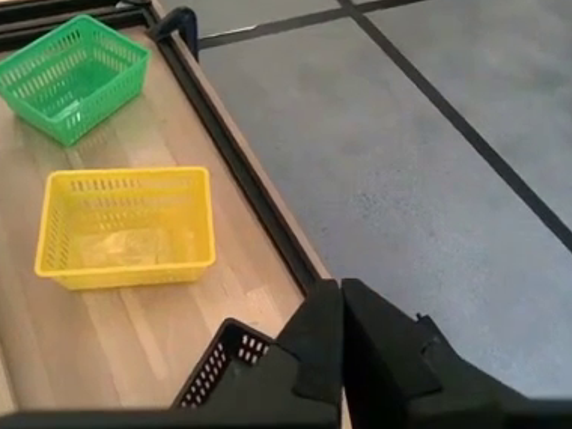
1. Report the depth value at the spot at pixel (8, 74). Measure in metres.
about 0.55 m
2. Find the distance between the spot at pixel (533, 101) and the camera. Measure in metres.
about 1.97 m
3. If I drew a straight line from the spot at pixel (286, 130) to the spot at pixel (377, 226), how long would it be (metres)?
about 0.47 m
4. Find the distance between the spot at pixel (351, 253) and the spot at pixel (389, 231). Measure in metres.
about 0.16 m
